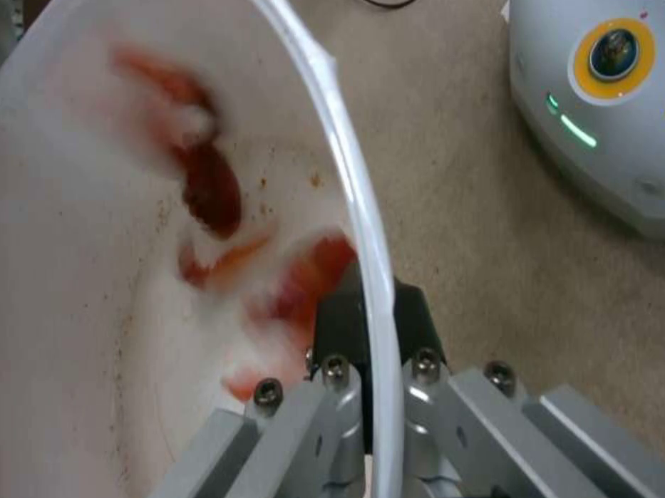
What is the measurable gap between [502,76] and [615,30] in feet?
1.03

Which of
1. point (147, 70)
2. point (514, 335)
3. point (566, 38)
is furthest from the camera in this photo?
point (514, 335)

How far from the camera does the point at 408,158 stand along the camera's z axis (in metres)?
0.81

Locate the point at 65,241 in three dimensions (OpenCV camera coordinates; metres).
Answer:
(-0.157, -0.003, 0.206)

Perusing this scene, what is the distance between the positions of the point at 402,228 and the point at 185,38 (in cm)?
65.2

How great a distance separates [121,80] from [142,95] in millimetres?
11

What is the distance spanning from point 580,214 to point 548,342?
185mm

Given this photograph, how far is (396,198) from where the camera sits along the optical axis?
802mm

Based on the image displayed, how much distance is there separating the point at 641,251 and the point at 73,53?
0.77m

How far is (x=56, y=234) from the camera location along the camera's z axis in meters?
0.20

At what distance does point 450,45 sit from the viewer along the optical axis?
800 mm

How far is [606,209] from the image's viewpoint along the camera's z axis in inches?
24.12

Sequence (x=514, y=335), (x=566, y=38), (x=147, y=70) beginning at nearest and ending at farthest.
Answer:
(x=147, y=70)
(x=566, y=38)
(x=514, y=335)

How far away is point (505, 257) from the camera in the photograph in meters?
0.68

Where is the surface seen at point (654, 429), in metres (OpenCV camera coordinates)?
(0.511, 0.215, 0.548)

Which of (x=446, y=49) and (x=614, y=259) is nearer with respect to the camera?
(x=614, y=259)

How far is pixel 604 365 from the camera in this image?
587 mm

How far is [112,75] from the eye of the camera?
185 millimetres

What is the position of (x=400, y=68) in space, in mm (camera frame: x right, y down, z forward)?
(167, -326, 846)

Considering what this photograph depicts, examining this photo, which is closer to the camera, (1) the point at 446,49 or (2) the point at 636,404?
(2) the point at 636,404

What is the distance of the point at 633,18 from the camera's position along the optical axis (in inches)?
16.94

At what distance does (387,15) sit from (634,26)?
56.4cm

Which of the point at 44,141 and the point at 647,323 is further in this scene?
the point at 647,323
